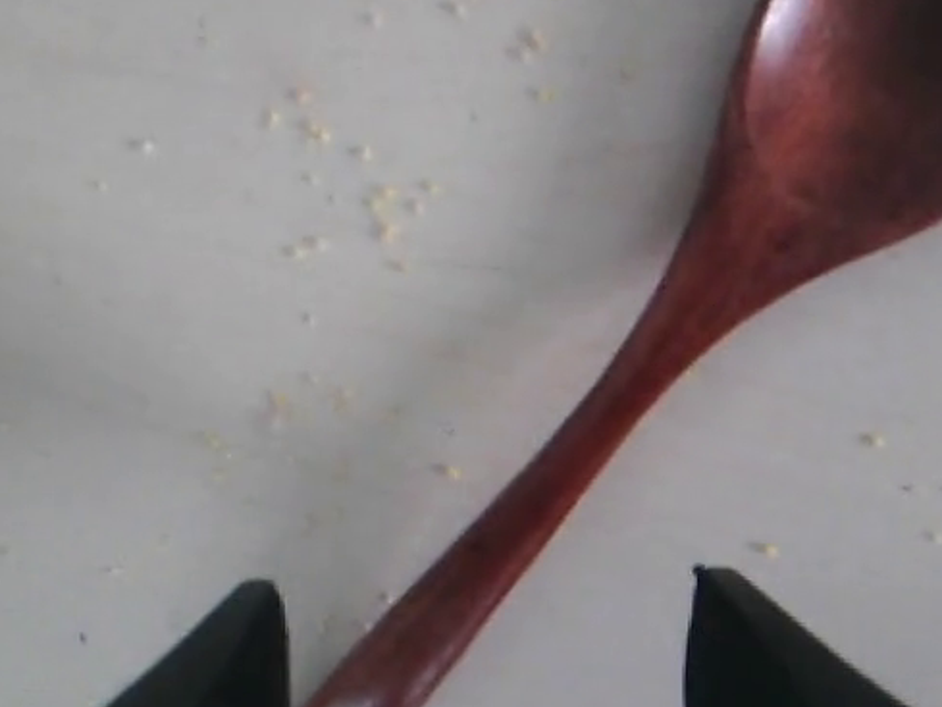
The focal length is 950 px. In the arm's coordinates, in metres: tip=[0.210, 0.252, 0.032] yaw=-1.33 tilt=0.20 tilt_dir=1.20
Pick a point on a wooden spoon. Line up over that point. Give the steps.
Wooden spoon: pixel (894, 93)
Going straight down, the gripper lands at: (510, 548)
Error right in the picture ≈ 0.050 m
Error up in the picture ≈ 0.069 m
Picture right, in the arm's axes = (cos(yaw), sin(yaw)) = (cos(-1.33), sin(-1.33)) = (0.238, -0.971)
Picture up, in the arm's axes = (-sin(yaw), cos(yaw)) = (0.971, 0.238)
Move = error right * picture right + error up * picture up = 0.050 * (0.238, -0.971) + 0.069 * (0.971, 0.238) = (0.079, -0.032) m
Goal = tip + move = (0.210, 0.252) + (0.079, -0.032) = (0.289, 0.220) m
Distance to move = sqrt(0.079^2 + (-0.032)^2) = 0.085 m
Lined up already (within 0.02 m)? 0.085 >= 0.02, so no
